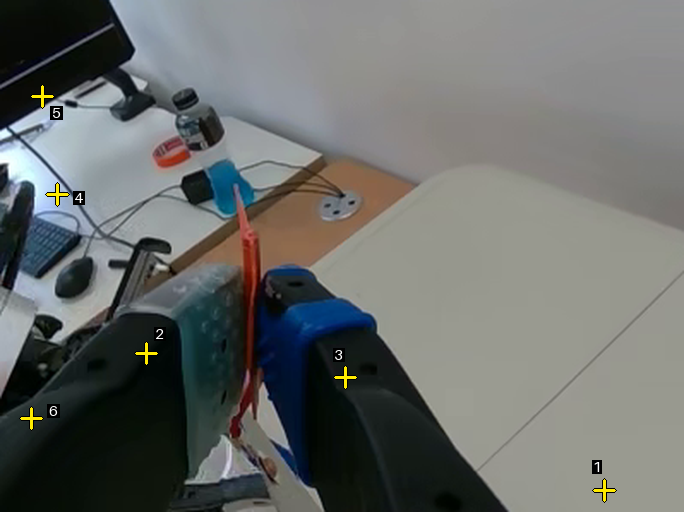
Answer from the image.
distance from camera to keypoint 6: 7.5 centimeters
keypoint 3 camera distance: 9.0 centimeters
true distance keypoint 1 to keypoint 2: 38.5 centimeters
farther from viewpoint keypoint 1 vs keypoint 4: Keypoint 4
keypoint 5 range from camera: 139.1 centimeters
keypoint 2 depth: 9.2 centimeters
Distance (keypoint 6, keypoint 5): 148.8 centimeters
